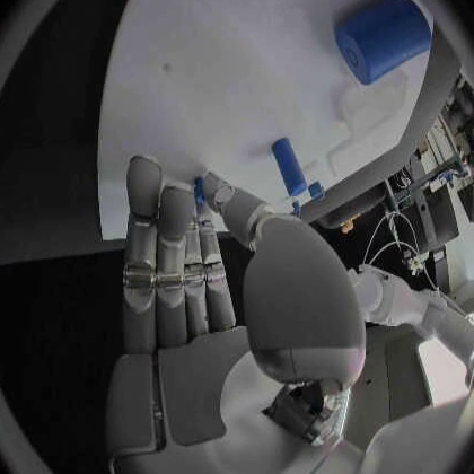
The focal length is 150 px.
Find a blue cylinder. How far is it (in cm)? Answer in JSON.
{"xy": [290, 170], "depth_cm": 11.1}
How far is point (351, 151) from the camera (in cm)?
16.9
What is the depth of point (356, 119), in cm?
11.3
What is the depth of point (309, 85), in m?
0.079
